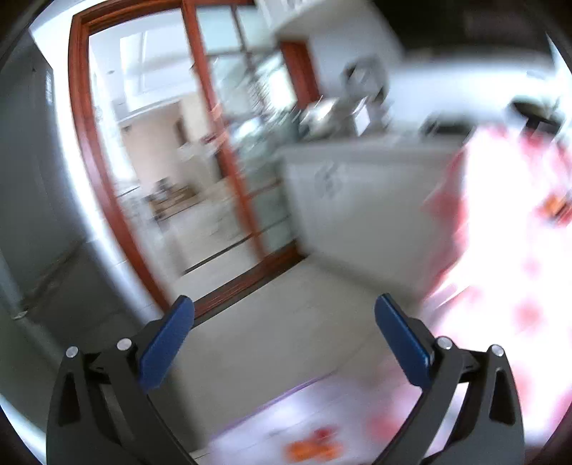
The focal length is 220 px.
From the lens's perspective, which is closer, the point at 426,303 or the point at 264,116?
the point at 426,303

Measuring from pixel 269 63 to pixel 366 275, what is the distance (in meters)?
1.519

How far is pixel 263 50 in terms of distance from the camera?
3.705 ft

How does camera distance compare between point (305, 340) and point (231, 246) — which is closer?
point (305, 340)

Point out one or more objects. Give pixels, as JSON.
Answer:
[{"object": "checked cloth", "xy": [518, 250]}, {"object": "wood-framed glass door", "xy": [219, 132]}]

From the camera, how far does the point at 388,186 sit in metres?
0.748

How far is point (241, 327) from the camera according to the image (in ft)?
3.823

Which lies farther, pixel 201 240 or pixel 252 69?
pixel 201 240

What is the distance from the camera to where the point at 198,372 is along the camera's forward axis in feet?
2.996

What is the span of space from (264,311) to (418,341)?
1.248 metres

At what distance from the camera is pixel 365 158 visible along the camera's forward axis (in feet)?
2.522

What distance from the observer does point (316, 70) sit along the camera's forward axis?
1.266 meters

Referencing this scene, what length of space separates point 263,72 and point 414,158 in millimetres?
1197

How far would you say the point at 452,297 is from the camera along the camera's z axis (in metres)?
0.206

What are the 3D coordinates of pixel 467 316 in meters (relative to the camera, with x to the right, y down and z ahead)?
(0.208, 0.093, 0.176)

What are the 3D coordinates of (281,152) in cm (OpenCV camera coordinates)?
(-2.2, -47.1, 118.1)

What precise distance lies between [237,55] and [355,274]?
5.188 ft

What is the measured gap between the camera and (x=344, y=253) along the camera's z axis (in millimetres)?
1168
